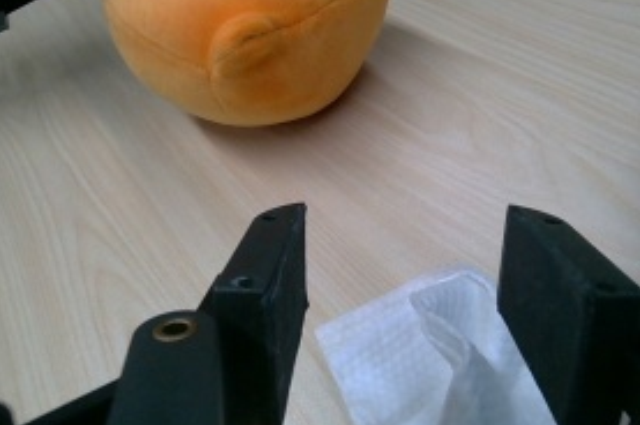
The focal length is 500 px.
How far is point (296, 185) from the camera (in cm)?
24.0
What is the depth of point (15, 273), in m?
0.248
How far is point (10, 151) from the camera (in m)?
0.322
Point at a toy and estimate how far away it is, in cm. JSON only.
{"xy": [246, 8], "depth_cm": 19.9}
